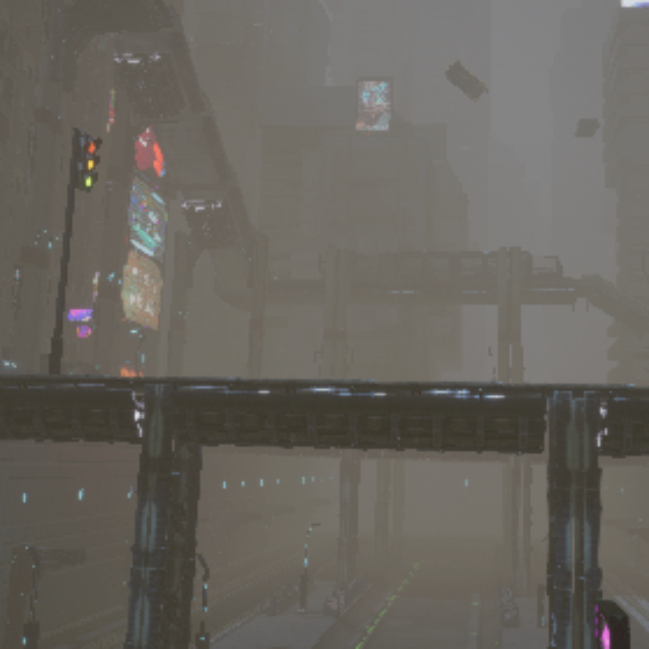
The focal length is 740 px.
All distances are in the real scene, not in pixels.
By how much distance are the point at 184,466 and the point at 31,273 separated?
83.2ft

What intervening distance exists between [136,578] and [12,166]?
4082 cm

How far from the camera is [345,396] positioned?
23.4 metres

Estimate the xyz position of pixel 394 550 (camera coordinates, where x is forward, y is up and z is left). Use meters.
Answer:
(78.09, -24.36, -7.76)

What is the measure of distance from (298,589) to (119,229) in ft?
98.7

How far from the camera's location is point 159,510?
2471cm

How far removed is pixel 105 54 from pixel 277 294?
26.1m

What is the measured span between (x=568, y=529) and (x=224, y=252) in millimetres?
54787

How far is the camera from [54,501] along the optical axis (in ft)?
140

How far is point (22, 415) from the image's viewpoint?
2596cm

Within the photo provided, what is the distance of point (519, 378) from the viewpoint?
66.8m

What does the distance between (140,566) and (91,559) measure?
78.1 feet

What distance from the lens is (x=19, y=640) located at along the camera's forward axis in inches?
1491

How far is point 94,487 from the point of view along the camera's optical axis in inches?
1839

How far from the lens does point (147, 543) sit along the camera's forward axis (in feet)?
81.0

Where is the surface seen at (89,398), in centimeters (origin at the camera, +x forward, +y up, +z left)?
(2536, -256, 759)

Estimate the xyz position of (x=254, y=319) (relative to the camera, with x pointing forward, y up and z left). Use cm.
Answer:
(6775, 17, 588)

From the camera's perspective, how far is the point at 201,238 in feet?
222
